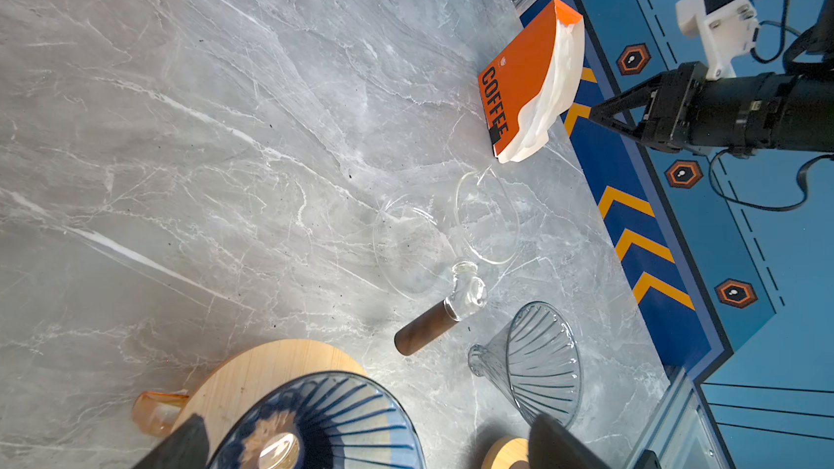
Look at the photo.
* **gripper tip distance to the handle near (437, 319) (millimeters):** 181
* **the round pale wooden collar near (249, 375) fingertip range (millimeters):** 96
